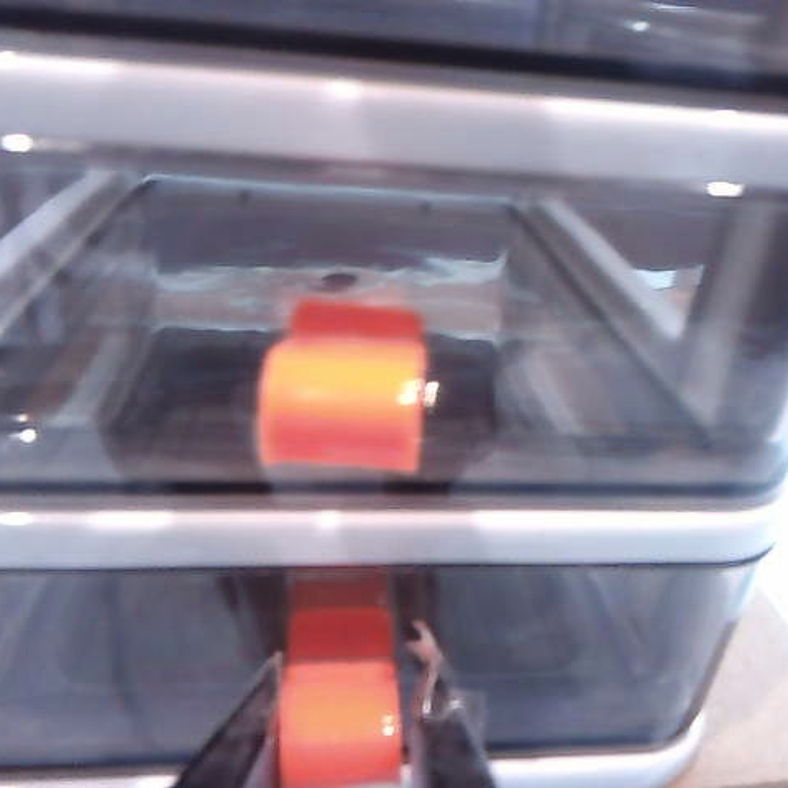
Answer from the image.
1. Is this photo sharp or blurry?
It is blurry, with soft edges throughout.
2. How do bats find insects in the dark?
Many bats use echolocation, making high-pitched calls and listening for the echoes.
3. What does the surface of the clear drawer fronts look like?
It is smooth, shiny and see-through.
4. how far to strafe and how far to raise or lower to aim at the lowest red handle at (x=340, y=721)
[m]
left by 0.002, down by 0.003
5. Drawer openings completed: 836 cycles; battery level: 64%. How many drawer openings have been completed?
836 cycles
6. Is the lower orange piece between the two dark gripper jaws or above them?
Between
